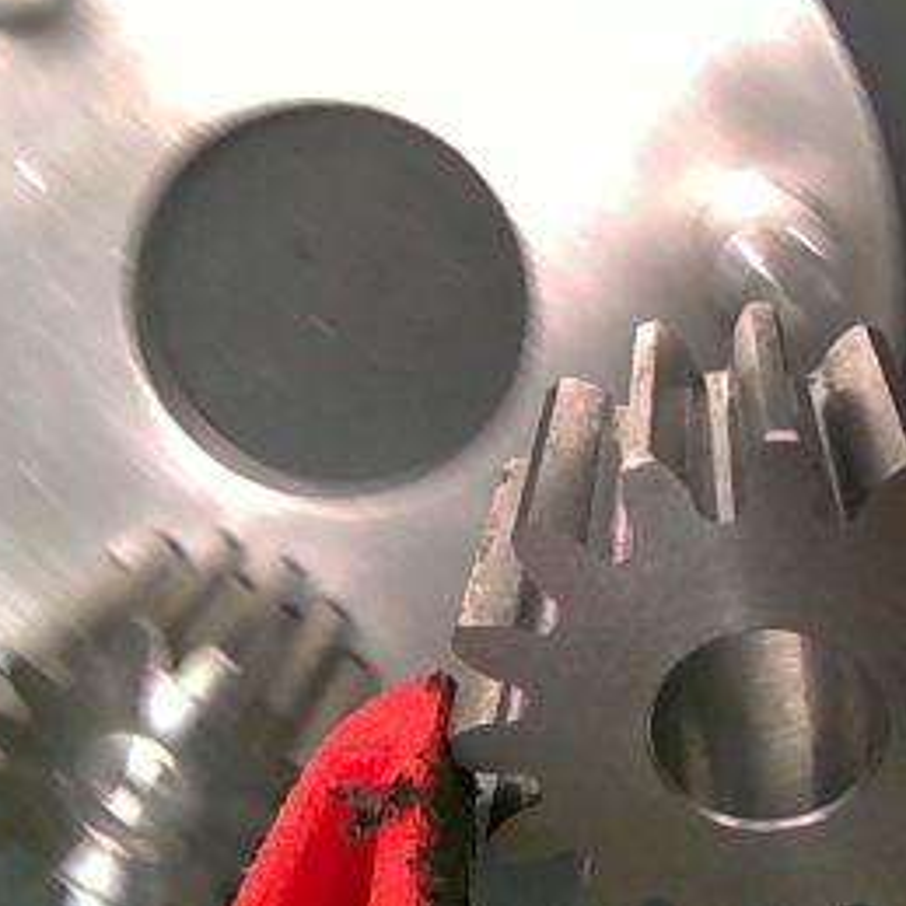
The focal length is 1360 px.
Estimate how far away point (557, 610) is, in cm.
8.3
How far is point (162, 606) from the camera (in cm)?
15.8
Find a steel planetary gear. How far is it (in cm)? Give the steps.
Location: (152, 722)
Edges: (32, 852), (312, 593)
Apparent span = √((312 − 32)² + (852 − 593)²) = 381 px
Real span ≈ 4.4 cm
Distance from the camera = focal length × real span / apparent span = 1360 × 4.4 / 381 = 15.7 cm
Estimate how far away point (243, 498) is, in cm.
17.1
